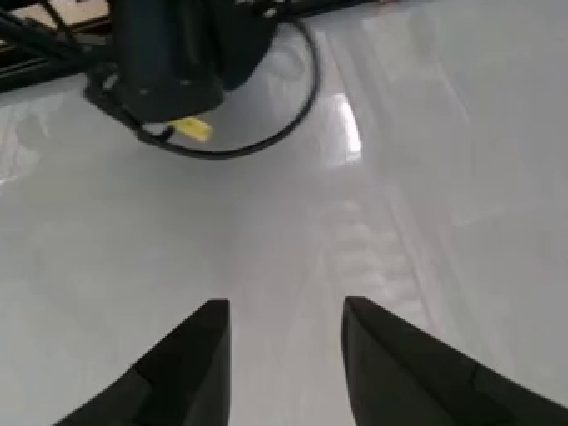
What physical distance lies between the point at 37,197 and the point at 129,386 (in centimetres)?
41.9

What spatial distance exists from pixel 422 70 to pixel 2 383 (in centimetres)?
39.1

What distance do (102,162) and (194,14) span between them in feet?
0.627

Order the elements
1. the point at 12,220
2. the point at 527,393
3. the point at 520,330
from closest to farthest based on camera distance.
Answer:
the point at 527,393, the point at 520,330, the point at 12,220

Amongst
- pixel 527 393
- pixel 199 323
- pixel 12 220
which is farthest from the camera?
pixel 12 220

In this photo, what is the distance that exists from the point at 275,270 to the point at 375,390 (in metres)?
0.266

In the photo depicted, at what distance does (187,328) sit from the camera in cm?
8.8

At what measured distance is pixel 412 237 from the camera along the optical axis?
35.0 cm

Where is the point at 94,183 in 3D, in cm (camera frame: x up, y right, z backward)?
(2.4, -15.8, -43.7)

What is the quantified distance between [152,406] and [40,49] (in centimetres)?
54.1

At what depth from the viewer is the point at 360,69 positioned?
1.550ft

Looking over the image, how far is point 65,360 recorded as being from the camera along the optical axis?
0.330 metres

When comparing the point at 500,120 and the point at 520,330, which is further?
the point at 500,120

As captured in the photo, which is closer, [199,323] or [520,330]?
[199,323]

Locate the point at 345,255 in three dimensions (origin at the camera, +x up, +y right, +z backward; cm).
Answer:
(-2.7, 3.8, -34.9)

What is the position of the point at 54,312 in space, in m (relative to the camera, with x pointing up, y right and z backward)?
(-0.068, -0.159, -0.357)

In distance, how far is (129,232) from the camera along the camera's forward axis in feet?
1.295

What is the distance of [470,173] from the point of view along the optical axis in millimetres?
376

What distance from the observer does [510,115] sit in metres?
0.405

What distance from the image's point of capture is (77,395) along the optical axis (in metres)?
0.313

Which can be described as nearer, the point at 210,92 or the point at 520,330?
the point at 520,330

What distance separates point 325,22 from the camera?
528 millimetres

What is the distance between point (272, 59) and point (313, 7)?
75 mm
